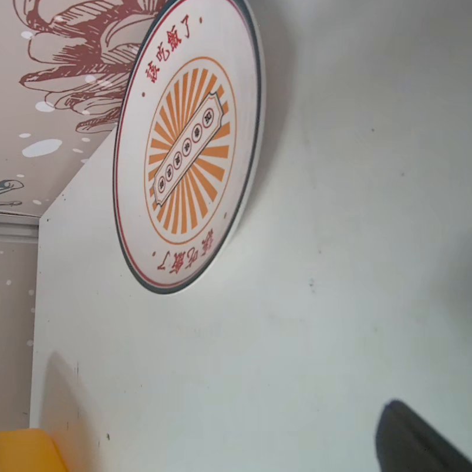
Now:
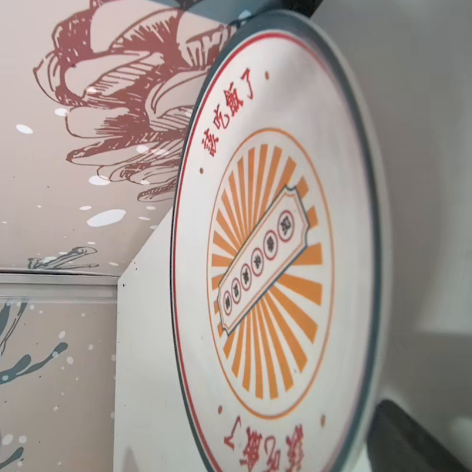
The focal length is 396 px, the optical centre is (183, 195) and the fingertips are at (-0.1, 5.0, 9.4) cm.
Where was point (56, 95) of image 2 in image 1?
[26, 19]
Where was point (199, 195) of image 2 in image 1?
[140, 112]
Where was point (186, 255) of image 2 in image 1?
[127, 158]
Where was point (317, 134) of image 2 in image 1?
[232, 59]
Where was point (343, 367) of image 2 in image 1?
[239, 179]
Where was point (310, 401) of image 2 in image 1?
[219, 212]
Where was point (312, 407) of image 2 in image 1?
[219, 214]
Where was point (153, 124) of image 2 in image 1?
[104, 56]
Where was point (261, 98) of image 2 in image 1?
[195, 37]
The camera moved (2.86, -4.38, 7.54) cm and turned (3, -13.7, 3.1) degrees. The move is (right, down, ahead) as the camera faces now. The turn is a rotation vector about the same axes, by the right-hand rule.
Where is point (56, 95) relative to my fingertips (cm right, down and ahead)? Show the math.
Match in image 1: (26, 19)
Lens distortion: small
Corrected for the turn = (26, 19) rotated by (-3, 13.7, -3.1) degrees = (122, 59)
Parallax in x = 122 − 56 = 66 px
Pixels from centre = 122 − 183 = -61 px
Depth = (focal length × move right − pixels from centre × move ahead) ÷ parallax = (396 × 2.86 − (-61) × 7.54) ÷ 66 = (1132.56 − (-459.94)) ÷ 66 = 1592.5 ÷ 66 = 24.1 cm
Right of the camera ≈ -7.8 cm
Down from the camera ≈ -5.7 cm
From the fingertips = (right, down, depth) − fingertips = (-7.8, -5.7, 24.1) − (-0.1, 5.0, 9.4) = (-7.7, -10.7, 14.7) cm
Between the fingers? no
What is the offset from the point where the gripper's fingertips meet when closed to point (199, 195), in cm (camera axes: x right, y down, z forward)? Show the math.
Match in image 1: (140, 112)
Lens distortion: small, but non-square pixels can throw off triangulation
Depth by eye ≈ 23.7 cm
Right of the camera = (x − centre x) × depth ÷ focal length = (199 − 183) × 23.7 ÷ 396 = 1.0 cm
Down from the camera = (y − centre y) × depth ÷ focal length = (195 − 195) × 23.7 ÷ 396 = 0.0 cm
From the fingertips = (right, down, depth) − fingertips = (1.0, 0.0, 23.7) − (-0.1, 5.0, 9.4) = (1.1, -5.0, 14.3) cm
Between the fingers? no
